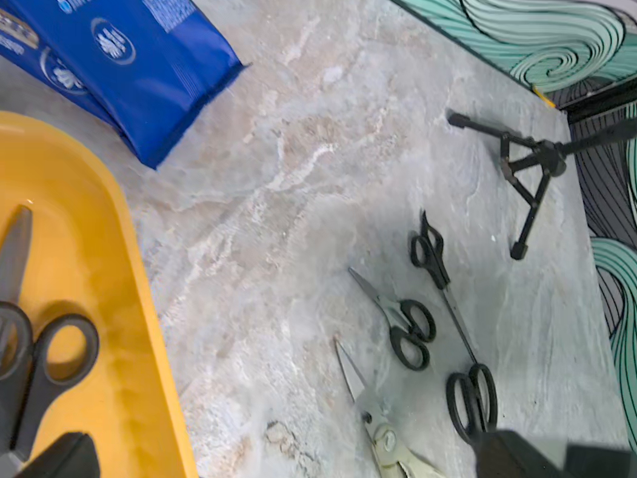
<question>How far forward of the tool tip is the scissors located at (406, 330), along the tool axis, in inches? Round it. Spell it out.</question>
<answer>nine inches</answer>
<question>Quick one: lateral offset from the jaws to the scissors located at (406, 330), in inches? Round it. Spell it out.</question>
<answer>right by four inches</answer>
